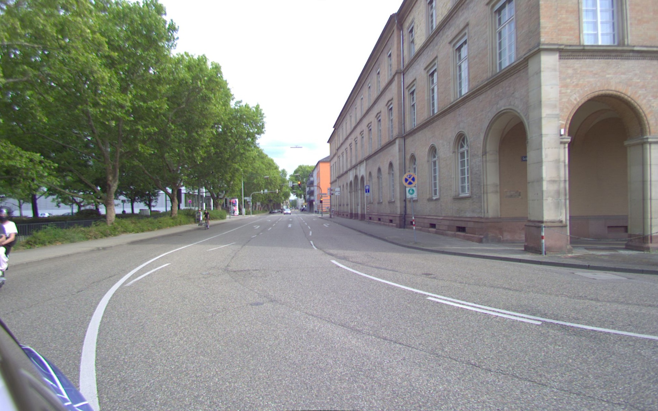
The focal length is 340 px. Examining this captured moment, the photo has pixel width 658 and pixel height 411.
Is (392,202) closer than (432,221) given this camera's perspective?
No

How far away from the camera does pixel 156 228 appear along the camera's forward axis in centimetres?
2743

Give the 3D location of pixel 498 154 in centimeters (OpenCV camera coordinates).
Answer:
(672, -184, 1317)

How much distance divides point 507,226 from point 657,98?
18.6 ft

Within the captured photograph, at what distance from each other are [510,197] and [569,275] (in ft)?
20.5

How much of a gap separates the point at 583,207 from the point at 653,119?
13.4 feet

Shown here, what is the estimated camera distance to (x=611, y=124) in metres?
13.3

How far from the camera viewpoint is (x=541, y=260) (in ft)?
30.4

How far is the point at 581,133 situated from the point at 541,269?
786 centimetres

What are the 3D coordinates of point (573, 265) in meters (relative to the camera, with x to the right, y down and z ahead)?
(6.32, 1.51, 8.65)

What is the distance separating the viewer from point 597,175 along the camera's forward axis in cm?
1331

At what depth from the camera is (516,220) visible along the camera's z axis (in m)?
13.2

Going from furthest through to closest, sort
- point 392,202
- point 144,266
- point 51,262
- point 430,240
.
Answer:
1. point 392,202
2. point 430,240
3. point 51,262
4. point 144,266

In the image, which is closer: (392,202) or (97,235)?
(97,235)

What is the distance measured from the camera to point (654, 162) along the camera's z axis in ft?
33.4

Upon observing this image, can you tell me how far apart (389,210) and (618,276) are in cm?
1769

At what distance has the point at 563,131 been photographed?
10007 millimetres

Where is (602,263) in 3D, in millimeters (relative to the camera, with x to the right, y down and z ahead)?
(6908, 1418, 8479)

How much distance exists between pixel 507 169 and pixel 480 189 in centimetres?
119

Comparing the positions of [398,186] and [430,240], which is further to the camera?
[398,186]

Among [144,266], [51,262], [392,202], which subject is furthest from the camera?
[392,202]

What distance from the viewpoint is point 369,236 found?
19479 millimetres

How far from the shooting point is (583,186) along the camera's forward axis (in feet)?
43.7
